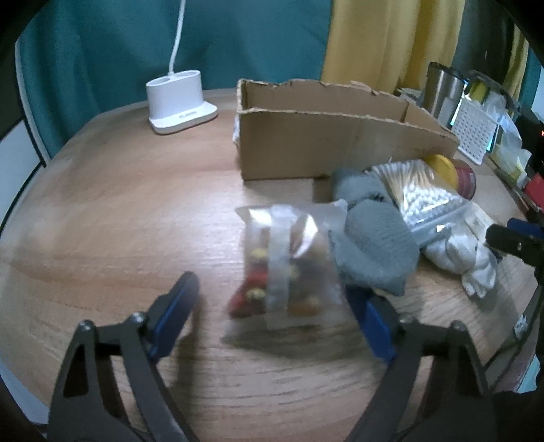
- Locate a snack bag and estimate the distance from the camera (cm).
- (286, 265), 9.6 centimeters
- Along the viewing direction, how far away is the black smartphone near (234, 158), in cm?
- not in view
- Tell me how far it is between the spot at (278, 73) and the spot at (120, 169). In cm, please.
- 40.0 centimeters
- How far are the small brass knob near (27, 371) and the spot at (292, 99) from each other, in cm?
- no small brass knob visible
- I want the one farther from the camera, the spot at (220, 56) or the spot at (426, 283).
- the spot at (220, 56)
